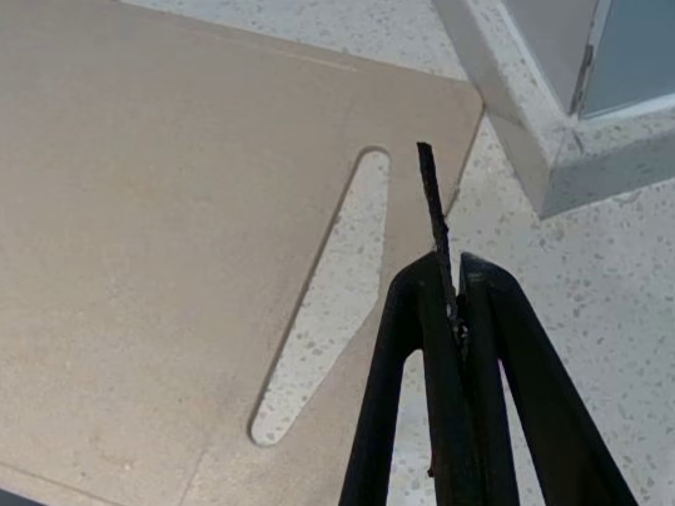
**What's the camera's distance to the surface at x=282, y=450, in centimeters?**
about 31.8 centimeters

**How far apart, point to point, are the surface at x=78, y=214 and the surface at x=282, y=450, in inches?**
about 5.8 inches

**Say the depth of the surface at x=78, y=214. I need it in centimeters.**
about 37.6 centimeters

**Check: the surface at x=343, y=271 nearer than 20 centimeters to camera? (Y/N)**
N

